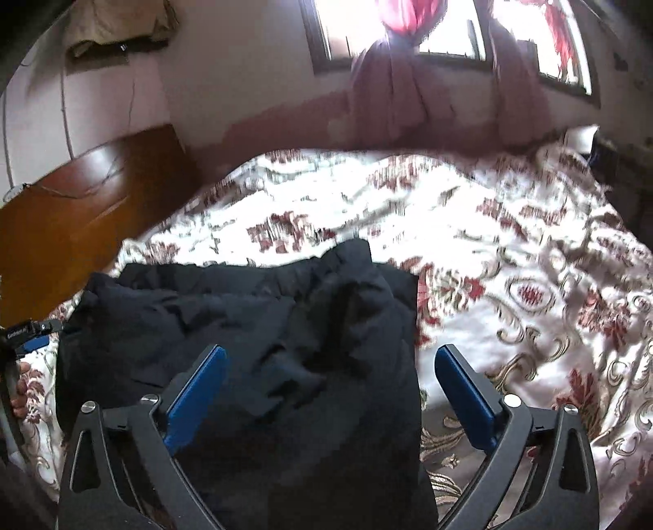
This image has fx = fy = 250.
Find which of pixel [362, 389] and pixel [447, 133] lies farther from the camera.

Pixel [447, 133]

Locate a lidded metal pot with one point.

Not in frame

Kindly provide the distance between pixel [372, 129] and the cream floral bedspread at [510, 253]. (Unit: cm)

About 104.3 cm

